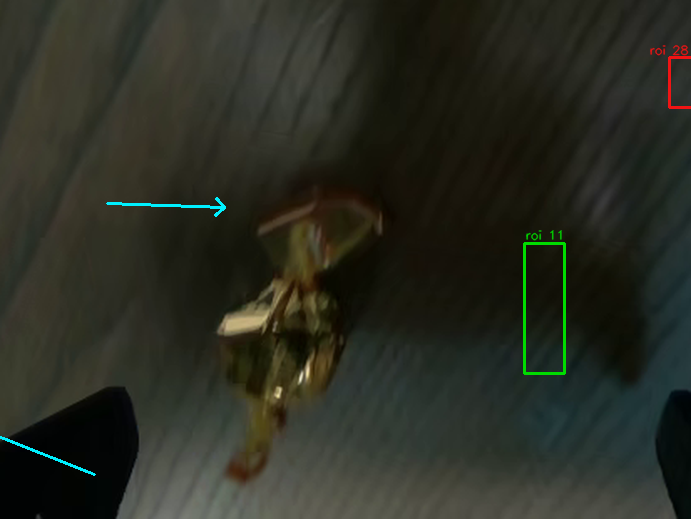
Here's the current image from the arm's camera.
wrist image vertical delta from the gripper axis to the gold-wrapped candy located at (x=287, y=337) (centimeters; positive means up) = 0.8
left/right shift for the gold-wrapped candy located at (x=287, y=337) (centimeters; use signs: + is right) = -2.2
